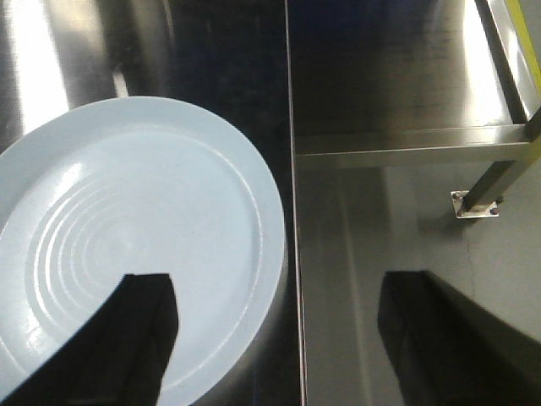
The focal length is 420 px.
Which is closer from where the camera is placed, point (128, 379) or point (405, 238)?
point (128, 379)

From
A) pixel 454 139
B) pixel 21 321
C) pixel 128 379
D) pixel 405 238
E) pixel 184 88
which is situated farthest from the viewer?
pixel 405 238

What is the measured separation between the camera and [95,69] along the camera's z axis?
30.9 centimetres

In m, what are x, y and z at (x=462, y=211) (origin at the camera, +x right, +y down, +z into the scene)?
(0.437, 0.054, 0.986)

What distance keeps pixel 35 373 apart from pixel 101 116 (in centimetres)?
21.3

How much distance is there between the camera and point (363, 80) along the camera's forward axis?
797 mm

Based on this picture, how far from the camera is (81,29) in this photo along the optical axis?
0.330 meters

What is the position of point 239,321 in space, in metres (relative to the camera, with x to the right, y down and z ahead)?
(-0.016, 0.066, 0.211)

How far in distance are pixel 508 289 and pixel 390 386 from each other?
1.105ft

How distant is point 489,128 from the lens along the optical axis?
0.714 m

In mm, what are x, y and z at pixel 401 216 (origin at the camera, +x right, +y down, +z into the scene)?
(318, 71, 1054)

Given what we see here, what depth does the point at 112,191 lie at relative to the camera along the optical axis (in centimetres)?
25.5

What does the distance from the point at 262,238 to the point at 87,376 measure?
0.501 ft

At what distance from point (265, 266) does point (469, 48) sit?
760 millimetres

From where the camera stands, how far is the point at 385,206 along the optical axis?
107.3 cm

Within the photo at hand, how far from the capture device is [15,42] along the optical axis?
328mm

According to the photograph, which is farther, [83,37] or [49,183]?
[83,37]

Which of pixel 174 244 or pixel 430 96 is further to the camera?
pixel 430 96

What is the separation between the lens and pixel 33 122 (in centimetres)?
29.0

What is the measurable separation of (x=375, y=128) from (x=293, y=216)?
0.539 m

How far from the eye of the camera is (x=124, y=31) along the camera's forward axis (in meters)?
0.325

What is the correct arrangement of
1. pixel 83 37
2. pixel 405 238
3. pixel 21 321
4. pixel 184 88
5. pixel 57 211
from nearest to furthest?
pixel 21 321
pixel 57 211
pixel 184 88
pixel 83 37
pixel 405 238

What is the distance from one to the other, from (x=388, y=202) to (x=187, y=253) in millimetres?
908
